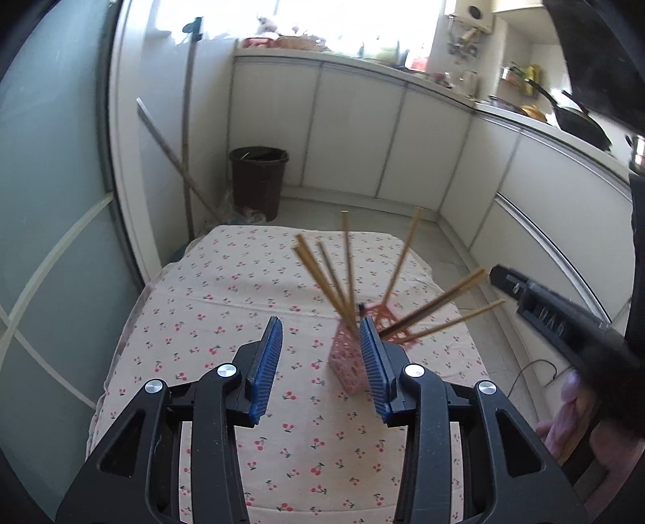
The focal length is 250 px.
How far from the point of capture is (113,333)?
0.307 meters

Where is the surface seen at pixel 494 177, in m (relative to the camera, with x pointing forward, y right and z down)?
(0.855, 0.755, -0.376)

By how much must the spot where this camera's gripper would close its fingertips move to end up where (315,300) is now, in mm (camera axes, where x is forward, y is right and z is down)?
(300, -11, 30)

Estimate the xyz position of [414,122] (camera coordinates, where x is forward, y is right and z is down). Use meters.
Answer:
(1.015, 0.447, -0.689)

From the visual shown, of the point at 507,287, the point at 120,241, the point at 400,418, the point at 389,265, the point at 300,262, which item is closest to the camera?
the point at 400,418

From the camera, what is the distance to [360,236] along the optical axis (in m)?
0.615

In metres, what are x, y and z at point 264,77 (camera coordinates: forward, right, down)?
(0.869, -0.261, -0.840)

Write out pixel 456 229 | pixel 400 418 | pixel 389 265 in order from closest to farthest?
pixel 400 418 → pixel 389 265 → pixel 456 229

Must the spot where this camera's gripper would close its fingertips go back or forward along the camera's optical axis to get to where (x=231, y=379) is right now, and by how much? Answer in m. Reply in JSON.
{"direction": "back", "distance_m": 0.054}

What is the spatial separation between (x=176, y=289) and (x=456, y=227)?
1252mm

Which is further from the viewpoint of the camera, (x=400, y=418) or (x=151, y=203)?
(x=151, y=203)

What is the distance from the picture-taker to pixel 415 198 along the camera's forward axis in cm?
129.6

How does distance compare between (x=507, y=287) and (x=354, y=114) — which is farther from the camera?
(x=354, y=114)

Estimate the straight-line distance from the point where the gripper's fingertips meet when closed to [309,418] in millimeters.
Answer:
217

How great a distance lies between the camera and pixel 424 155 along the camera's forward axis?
3.696 ft

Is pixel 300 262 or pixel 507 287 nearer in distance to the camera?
pixel 507 287

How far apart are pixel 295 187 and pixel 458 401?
4.188 ft

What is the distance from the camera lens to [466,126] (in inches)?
39.35

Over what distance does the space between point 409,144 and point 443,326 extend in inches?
43.99

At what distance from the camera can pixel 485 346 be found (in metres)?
0.726

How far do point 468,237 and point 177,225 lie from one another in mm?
1232

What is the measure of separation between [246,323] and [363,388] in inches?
7.92

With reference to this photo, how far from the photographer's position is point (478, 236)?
0.979m

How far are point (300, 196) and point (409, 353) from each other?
3.523 feet

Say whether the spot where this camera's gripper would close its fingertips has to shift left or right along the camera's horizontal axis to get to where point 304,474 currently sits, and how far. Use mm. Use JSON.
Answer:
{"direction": "left", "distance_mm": 20}

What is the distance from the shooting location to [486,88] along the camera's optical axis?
3.485ft

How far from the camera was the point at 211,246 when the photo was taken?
500mm
